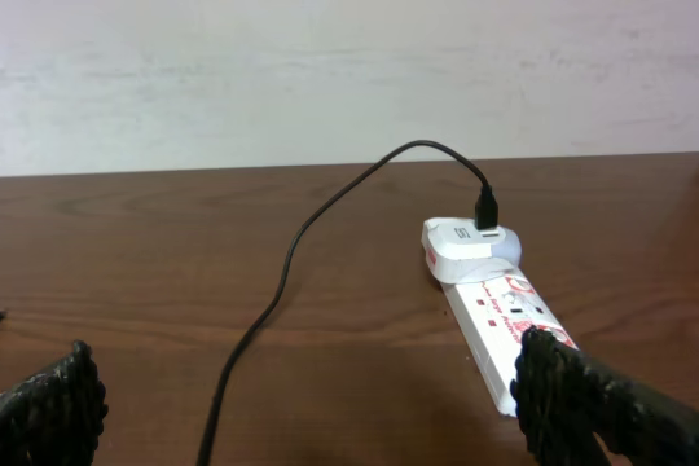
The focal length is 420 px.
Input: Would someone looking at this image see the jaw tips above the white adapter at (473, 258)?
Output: no
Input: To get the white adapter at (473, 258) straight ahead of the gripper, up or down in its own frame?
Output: down
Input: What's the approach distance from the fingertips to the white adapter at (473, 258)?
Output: 21.2cm
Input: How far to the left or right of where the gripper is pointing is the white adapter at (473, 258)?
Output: right 13.3cm
